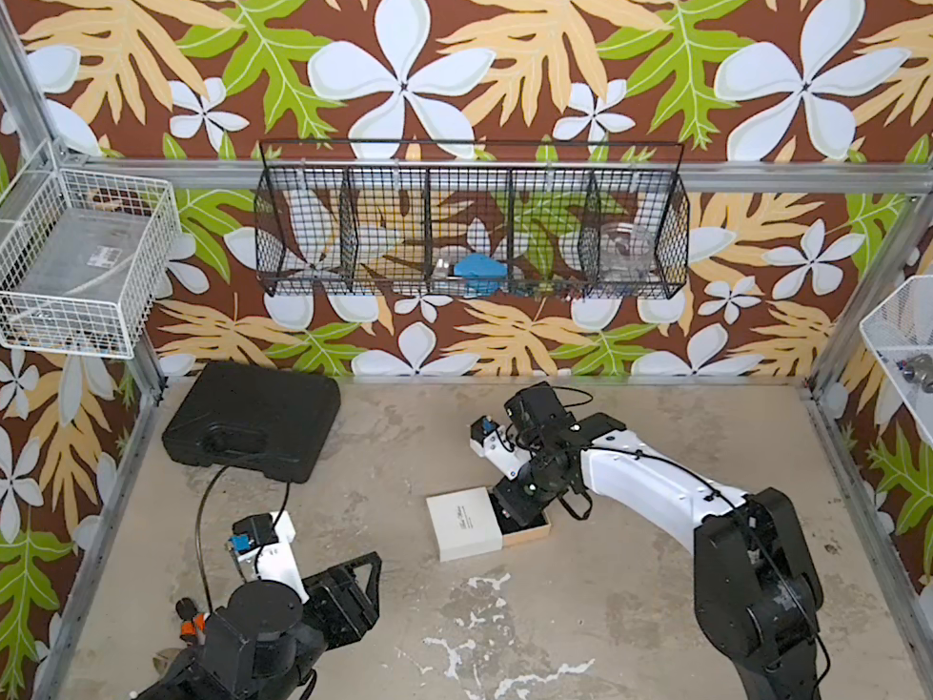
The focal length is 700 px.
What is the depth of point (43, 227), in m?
0.884
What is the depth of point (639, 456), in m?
0.695
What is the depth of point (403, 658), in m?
0.919
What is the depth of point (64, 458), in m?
0.996
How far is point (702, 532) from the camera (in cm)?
58.7
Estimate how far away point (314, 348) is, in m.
1.216
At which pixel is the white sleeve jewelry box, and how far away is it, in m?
(464, 522), 1.007 m
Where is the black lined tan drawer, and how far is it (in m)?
(537, 526), 1.008 m
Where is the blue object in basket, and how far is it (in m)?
(481, 273), 0.956 m
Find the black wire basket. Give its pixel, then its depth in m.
(385, 216), 0.996 m
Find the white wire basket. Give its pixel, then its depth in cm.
(73, 257), 86.8 cm
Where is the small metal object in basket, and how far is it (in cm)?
(921, 369), 87.3 cm
